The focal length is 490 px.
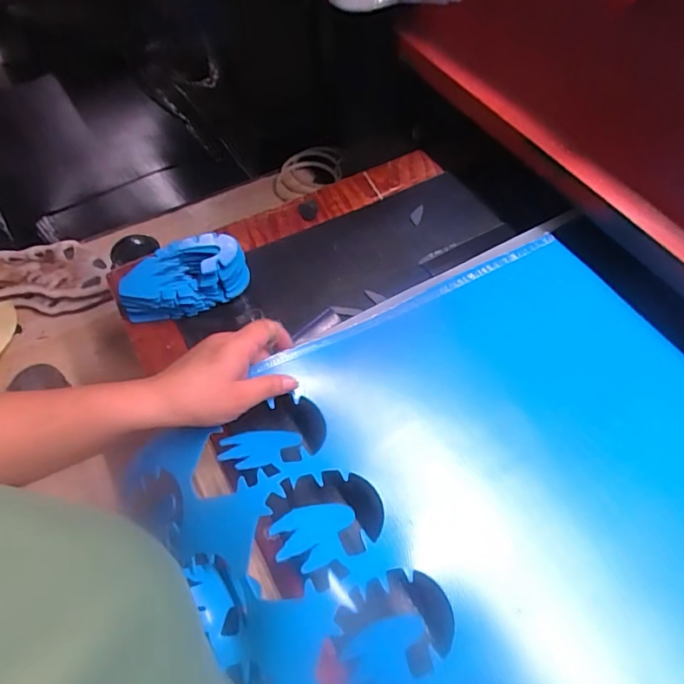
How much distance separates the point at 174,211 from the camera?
3.267ft

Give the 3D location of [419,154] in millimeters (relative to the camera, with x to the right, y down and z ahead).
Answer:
(112, -269, 707)

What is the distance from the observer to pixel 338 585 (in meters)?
0.329

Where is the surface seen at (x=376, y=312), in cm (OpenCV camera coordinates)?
(3.5, -3.0, 50.0)

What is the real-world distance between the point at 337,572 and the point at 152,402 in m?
0.183

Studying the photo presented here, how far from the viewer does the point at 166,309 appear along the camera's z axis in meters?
0.530

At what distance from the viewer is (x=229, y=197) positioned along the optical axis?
3.364ft

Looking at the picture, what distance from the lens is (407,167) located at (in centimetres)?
69.3

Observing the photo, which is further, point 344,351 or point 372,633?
point 344,351

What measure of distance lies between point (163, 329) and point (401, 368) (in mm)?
264

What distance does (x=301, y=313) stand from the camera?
55.8 centimetres

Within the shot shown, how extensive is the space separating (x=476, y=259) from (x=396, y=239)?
0.116 m

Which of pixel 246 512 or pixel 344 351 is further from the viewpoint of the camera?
pixel 344 351

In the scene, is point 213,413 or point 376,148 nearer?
point 213,413

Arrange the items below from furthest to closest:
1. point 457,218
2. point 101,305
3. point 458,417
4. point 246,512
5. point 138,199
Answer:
point 138,199 → point 101,305 → point 457,218 → point 458,417 → point 246,512

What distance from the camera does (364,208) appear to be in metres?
0.642

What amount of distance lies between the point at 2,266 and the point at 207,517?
2.451 feet

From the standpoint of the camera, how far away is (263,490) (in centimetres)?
37.2

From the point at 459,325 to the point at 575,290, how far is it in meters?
0.138

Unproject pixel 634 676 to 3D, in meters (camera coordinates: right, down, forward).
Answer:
(0.202, 0.231, 0.340)

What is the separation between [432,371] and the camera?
472 mm

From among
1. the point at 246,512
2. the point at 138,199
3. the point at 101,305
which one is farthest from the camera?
the point at 138,199

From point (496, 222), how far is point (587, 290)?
5.94 inches
